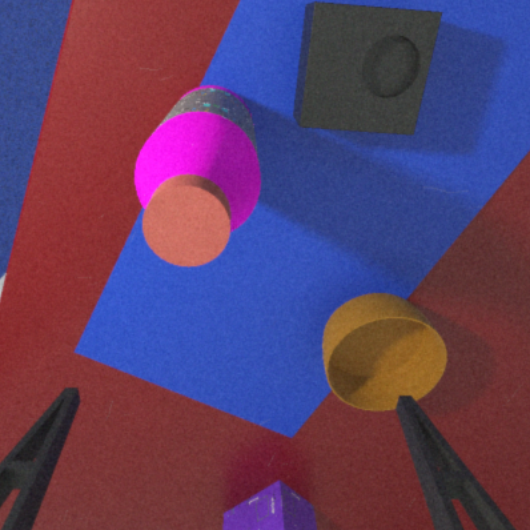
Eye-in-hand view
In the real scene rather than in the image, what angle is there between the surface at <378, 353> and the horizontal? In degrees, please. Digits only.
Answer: 0
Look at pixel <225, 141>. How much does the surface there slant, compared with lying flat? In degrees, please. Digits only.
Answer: 66
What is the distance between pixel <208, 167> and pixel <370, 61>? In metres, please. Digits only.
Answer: 0.142
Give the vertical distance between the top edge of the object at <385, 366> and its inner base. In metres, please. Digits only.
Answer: 0.036
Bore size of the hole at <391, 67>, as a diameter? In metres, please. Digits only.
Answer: 0.032
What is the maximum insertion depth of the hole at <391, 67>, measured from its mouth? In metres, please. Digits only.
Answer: 0.008
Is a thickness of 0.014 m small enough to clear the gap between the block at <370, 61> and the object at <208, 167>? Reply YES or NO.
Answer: YES.
